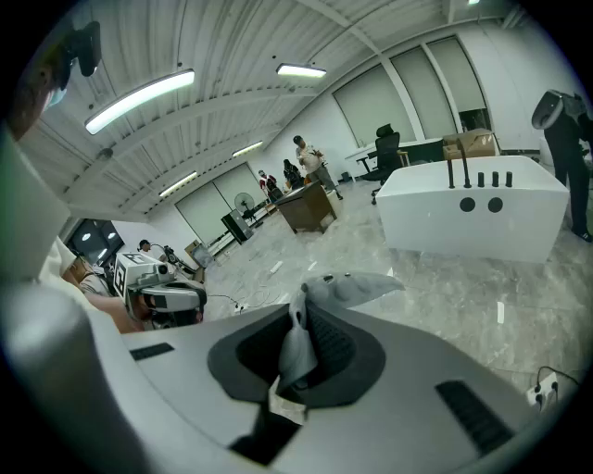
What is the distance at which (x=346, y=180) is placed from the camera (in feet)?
13.108

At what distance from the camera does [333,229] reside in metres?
2.145

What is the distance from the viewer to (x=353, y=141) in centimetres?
317.5

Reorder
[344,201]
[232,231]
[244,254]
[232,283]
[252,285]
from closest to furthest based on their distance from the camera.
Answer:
[252,285] < [232,283] < [344,201] < [244,254] < [232,231]

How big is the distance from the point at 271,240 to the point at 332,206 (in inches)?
60.05

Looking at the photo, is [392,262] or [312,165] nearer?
[392,262]

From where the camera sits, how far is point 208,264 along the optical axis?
426.5 cm

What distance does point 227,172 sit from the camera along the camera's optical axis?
4.844 metres

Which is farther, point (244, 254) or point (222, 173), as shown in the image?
point (222, 173)

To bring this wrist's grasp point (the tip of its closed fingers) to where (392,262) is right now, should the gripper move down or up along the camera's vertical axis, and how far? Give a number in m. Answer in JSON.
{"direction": "down", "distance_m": 0.182}

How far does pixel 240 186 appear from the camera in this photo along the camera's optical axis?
5.158 m

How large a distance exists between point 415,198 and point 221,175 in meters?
5.829

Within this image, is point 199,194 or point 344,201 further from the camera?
point 199,194

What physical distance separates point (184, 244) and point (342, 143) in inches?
243.63

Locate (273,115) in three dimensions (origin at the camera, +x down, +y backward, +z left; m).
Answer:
(-3.489, -3.267, 0.699)

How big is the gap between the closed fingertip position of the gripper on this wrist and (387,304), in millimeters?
1072

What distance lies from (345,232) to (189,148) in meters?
3.761

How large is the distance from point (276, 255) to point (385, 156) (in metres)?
2.388

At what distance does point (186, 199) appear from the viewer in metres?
4.261

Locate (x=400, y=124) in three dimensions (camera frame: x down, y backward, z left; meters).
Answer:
(-2.546, -2.246, -2.336)

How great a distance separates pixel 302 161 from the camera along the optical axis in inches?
115.31

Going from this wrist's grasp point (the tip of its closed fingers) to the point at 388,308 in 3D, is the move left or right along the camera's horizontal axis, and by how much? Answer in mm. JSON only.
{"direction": "right", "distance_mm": 638}

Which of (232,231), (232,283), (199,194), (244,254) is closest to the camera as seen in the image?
(232,283)

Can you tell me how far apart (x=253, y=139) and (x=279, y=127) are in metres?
1.009

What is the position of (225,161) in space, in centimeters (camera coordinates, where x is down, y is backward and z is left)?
(-287.9, -467.6, 279.1)

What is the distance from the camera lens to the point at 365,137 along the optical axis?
2.967m

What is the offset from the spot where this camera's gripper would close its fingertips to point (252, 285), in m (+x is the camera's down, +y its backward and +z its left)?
(0.671, -1.822, 0.659)
